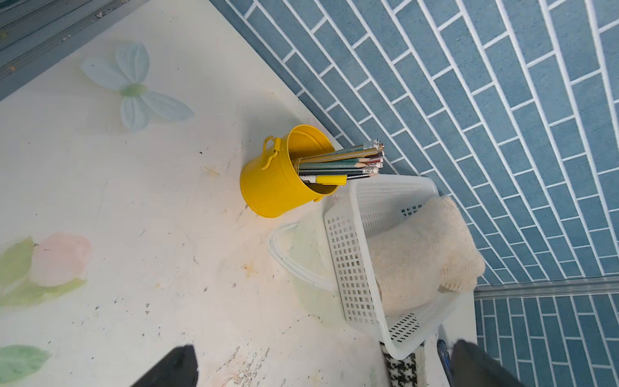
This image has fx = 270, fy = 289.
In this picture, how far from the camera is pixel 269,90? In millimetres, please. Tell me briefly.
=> Looking through the camera, pixel 269,90 is about 504 millimetres away.
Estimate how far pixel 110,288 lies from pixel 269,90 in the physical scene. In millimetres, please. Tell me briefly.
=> From pixel 269,90 to pixel 110,288 it is 367 millimetres.
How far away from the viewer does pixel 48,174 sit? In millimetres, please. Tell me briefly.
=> The distance from the camera to pixel 48,174 is 273 millimetres.
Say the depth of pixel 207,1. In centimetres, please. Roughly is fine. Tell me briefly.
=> Looking through the camera, pixel 207,1 is about 46 centimetres away.
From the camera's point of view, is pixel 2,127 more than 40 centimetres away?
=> no
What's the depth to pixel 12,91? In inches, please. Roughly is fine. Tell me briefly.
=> Pixel 12,91 has a depth from the camera of 11 inches.
